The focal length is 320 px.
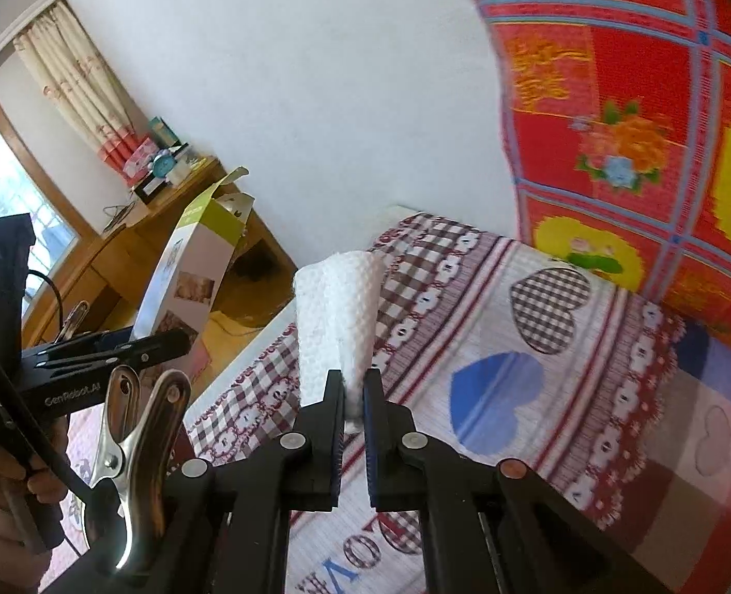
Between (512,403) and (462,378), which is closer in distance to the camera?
(512,403)

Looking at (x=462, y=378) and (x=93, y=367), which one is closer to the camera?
(x=93, y=367)

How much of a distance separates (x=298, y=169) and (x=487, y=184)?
15.75 inches

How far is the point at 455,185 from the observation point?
1.019 ft

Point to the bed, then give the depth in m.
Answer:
(537,312), 0.242 m

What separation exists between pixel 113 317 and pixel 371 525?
2403 millimetres

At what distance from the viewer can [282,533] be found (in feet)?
0.168

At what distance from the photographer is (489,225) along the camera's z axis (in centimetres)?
31.8

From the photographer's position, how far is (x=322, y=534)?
19.5 centimetres

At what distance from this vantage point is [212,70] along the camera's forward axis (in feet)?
1.473

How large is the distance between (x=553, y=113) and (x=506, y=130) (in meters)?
0.047

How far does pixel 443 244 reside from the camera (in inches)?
12.79

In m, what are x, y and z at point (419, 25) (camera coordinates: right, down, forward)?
(0.044, -0.210, 0.177)

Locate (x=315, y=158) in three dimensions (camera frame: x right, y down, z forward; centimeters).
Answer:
(-8.0, -22.5, 48.2)

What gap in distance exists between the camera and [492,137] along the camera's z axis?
225 mm

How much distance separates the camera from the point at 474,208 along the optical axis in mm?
314

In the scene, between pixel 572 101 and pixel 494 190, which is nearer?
pixel 572 101

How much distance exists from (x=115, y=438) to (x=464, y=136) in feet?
1.000
